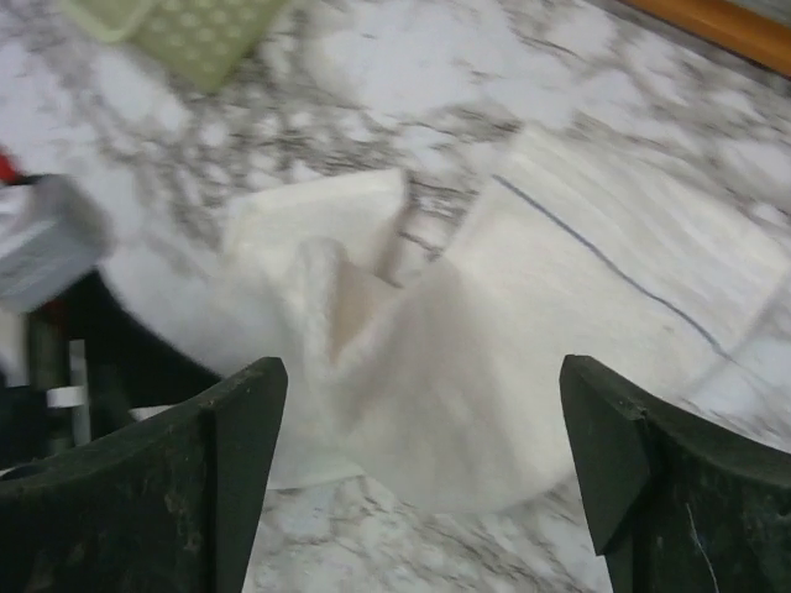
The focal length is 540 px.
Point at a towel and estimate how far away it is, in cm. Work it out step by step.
Position in the image: (603, 264)
Endpoints: (482, 194), (568, 475)
Size in the image = sqrt((568 - 482)^2 + (475 - 194)^2) = 294 px
True size ≈ 16.7 cm
Depth = focal length * true size / size in the image = 540 * 16.7 / 294 = 30.7 cm
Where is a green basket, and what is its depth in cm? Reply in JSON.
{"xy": [195, 33], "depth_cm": 33.6}
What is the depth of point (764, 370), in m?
0.270
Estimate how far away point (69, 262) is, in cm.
19.2
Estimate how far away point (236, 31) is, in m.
0.360
